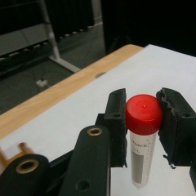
In camera coordinates, pixel (152,58) has a depth of 22.6 inches.
Straight-line distance, pixel (127,186) to pixel (110,29): 56.8 inches.
Seen from the camera, pixel (110,29) lies at a depth of 59.7 inches.
The estimated depth of pixel (138,150) from the camera is 3.9 inches.
From the camera's viewpoint, the farther of pixel (127,186) and pixel (55,149) is pixel (55,149).
